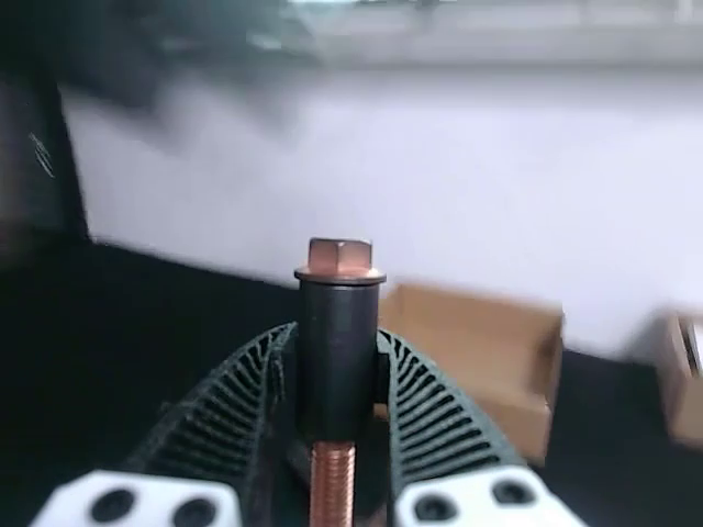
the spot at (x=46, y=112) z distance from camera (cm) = 65.3
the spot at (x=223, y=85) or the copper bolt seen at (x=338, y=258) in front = copper bolt seen at (x=338, y=258)
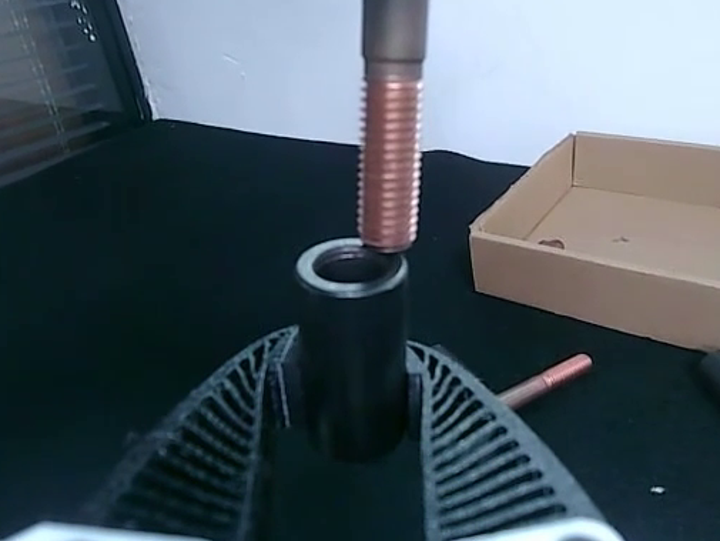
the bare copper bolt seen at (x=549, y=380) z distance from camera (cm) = 29.8
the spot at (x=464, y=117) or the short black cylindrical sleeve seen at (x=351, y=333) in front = short black cylindrical sleeve seen at (x=351, y=333)
